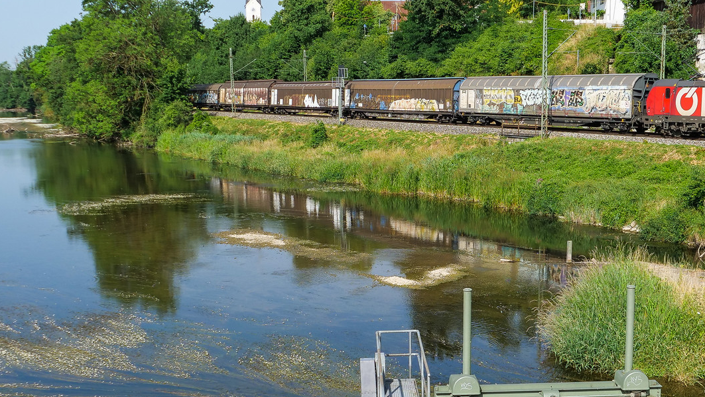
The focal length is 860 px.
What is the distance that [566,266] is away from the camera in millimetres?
29501

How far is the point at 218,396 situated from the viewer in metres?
18.8

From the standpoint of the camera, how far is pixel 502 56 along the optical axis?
71906mm

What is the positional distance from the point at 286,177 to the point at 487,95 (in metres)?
13.8

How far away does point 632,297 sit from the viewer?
11697mm

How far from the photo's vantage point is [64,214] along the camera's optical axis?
43.5 metres

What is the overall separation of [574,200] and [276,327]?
19.2 m

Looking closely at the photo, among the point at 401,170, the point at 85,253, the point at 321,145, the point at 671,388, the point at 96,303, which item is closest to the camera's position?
the point at 671,388

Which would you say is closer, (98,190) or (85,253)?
(85,253)

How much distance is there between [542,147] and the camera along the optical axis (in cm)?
4478

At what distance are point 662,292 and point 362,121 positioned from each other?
43064 millimetres

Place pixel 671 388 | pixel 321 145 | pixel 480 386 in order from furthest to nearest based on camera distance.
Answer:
1. pixel 321 145
2. pixel 671 388
3. pixel 480 386

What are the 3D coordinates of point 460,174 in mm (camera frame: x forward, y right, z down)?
(44726, 5680, -1273)

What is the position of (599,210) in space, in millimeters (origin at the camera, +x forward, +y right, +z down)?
(36788, 10843, 488)

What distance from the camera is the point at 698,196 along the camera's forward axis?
33188 millimetres

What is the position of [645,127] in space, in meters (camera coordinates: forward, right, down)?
(45.57, 15.91, -3.90)

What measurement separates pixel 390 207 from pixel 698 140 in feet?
51.0

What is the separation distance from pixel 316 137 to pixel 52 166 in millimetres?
20561

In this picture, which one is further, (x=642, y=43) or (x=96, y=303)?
(x=642, y=43)

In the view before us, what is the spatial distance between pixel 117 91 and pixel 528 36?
37.8 m

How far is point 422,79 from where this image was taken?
5901 cm

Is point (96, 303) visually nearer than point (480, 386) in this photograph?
No

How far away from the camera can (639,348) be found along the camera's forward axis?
19145 mm
